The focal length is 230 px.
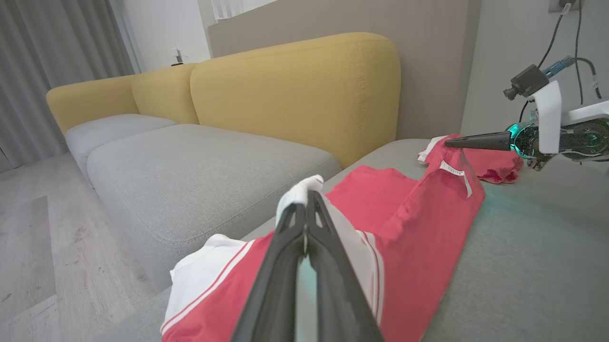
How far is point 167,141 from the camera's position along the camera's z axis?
0.93m

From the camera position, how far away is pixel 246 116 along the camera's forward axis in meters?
1.07

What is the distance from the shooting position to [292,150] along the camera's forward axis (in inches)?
28.83

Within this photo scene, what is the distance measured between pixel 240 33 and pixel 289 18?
1.322ft

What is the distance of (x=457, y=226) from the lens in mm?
291

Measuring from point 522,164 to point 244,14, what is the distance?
140.9 centimetres

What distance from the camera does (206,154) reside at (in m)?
0.75

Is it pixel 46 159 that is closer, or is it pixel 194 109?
pixel 194 109

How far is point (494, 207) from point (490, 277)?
0.495 feet

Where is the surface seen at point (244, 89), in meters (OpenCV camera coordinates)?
(-0.259, -0.399, 1.003)

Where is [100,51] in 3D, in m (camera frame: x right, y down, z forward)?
(-2.350, -1.498, 2.558)

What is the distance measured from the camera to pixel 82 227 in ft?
3.60

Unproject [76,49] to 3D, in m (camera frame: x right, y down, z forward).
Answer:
(-2.495, -1.444, 2.397)

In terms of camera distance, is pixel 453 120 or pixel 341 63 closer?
pixel 341 63

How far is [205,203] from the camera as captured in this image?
1.633 ft

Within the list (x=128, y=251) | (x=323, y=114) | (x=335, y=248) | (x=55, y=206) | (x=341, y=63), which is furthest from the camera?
(x=55, y=206)

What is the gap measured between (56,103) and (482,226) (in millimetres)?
2884

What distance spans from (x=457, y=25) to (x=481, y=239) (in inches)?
28.59

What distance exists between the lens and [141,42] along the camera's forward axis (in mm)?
2324

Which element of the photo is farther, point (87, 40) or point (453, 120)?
point (87, 40)

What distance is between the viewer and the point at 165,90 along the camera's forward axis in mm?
1555

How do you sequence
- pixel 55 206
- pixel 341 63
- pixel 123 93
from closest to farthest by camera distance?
pixel 341 63, pixel 55 206, pixel 123 93

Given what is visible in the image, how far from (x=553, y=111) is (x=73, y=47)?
3.77m
